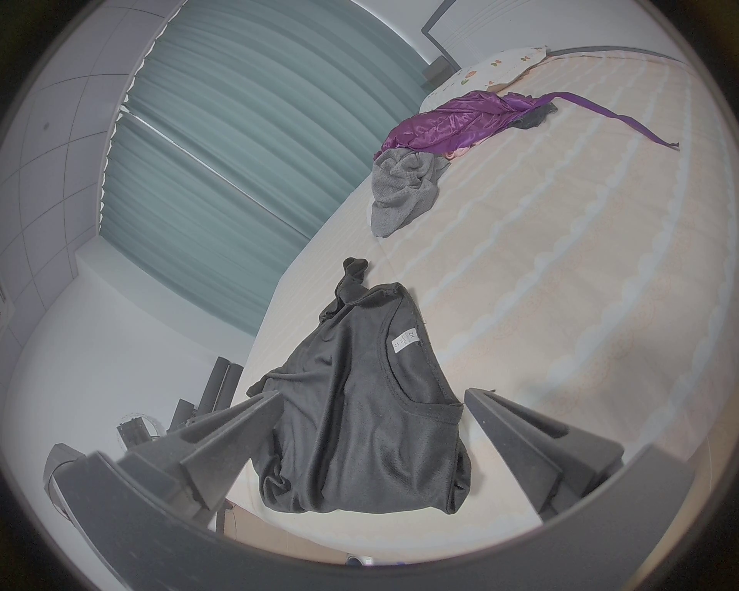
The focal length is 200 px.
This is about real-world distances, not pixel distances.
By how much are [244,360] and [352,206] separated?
2.276 meters

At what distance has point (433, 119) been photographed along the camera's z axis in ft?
1.178

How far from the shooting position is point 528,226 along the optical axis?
17.4 cm

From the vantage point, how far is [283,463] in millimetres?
257

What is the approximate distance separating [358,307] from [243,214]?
1.711m

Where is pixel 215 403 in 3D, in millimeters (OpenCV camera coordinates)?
(-1630, 1136, 1637)

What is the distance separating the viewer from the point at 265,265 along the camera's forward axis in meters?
1.812

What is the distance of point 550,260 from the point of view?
0.464 feet

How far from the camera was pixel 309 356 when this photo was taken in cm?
38.9

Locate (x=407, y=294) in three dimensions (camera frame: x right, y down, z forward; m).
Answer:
(0.049, -0.001, 0.253)

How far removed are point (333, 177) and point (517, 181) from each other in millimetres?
1481

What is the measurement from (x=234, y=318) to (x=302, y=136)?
213.2cm

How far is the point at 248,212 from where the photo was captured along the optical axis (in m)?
1.468

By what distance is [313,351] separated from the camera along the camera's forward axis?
0.384 m

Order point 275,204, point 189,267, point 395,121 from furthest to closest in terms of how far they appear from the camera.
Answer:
point 189,267
point 275,204
point 395,121

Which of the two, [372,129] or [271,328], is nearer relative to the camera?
[271,328]

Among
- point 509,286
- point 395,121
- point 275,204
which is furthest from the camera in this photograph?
point 275,204

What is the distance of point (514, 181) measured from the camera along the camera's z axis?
214 mm

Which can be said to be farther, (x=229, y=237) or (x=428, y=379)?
(x=229, y=237)

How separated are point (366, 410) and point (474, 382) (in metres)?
0.122

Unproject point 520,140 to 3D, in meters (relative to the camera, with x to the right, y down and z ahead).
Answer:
(0.264, -0.271, 0.237)

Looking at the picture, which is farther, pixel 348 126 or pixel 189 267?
pixel 189 267

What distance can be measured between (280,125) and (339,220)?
3.290 ft
